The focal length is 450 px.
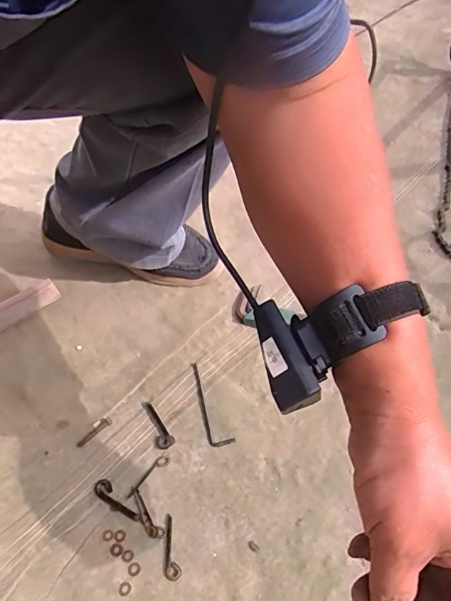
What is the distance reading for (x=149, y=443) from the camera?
0.535 meters

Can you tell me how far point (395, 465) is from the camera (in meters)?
0.232

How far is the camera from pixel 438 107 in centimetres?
88.9

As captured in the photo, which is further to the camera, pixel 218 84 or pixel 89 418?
pixel 89 418

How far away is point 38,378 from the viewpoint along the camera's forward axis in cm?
59.4

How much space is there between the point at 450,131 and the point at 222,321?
56.5 cm

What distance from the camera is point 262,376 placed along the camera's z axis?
569mm

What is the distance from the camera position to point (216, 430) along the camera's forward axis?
532 mm

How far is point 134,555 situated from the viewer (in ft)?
1.535

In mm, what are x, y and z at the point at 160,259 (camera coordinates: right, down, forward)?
(-86, -54, 616)

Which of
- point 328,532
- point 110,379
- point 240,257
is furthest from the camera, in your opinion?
point 240,257

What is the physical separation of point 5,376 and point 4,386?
0.015 metres

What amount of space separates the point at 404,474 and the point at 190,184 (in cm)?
37.4

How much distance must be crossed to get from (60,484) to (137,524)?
0.339 ft

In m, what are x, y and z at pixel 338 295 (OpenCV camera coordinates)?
(0.067, -0.003, 0.260)

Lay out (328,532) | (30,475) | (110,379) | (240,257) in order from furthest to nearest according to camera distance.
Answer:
(240,257), (110,379), (30,475), (328,532)

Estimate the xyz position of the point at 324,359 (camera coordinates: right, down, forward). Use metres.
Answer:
(0.063, 0.037, 0.279)

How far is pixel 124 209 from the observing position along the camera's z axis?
524mm

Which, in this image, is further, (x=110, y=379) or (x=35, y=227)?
(x=35, y=227)

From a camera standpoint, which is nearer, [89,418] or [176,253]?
[89,418]

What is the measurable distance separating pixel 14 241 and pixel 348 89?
630 mm

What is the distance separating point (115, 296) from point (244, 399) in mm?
241

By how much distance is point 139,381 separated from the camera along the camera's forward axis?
1.900ft
